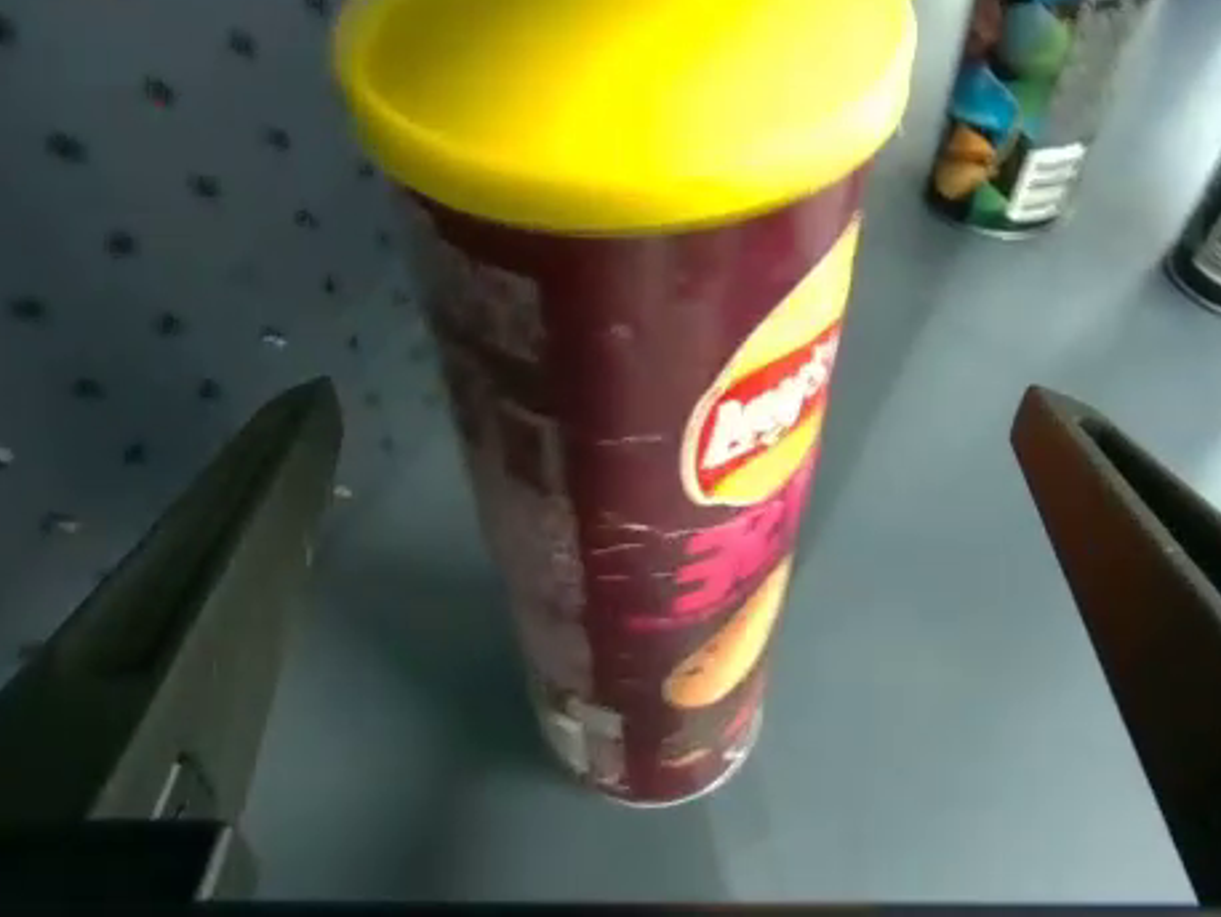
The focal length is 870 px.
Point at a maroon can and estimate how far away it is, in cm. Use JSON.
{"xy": [638, 347], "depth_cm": 10.8}
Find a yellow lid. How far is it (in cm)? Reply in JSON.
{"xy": [598, 94], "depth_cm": 9.6}
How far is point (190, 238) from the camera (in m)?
0.229
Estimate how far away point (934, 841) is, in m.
0.239
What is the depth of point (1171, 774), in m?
0.093
